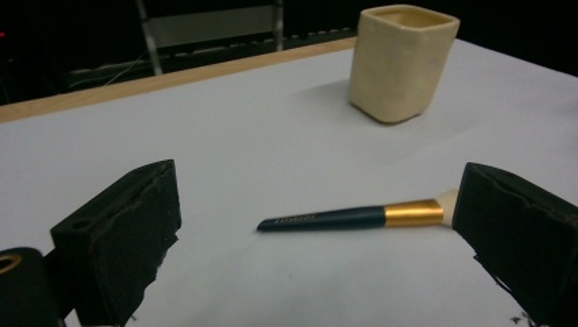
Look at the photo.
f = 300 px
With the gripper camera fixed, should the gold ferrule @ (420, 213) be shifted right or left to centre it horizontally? Left.
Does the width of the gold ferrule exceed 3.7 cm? No.
